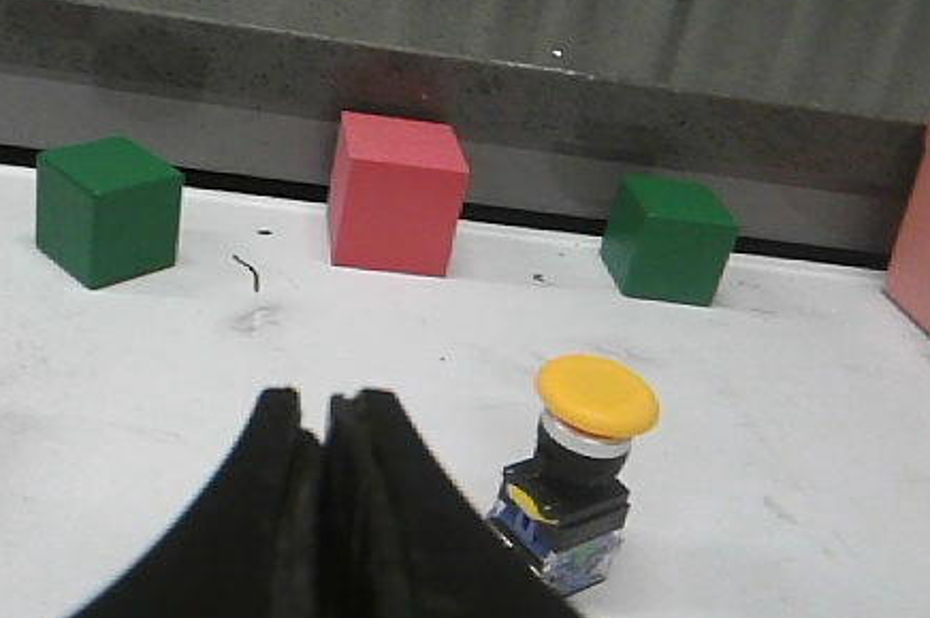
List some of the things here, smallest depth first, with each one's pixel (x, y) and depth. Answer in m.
1. black bottle with yellow cap: [564, 508], 0.333 m
2. green block: [109, 209], 0.457 m
3. red block: [397, 186], 0.506 m
4. green block: [664, 239], 0.532 m

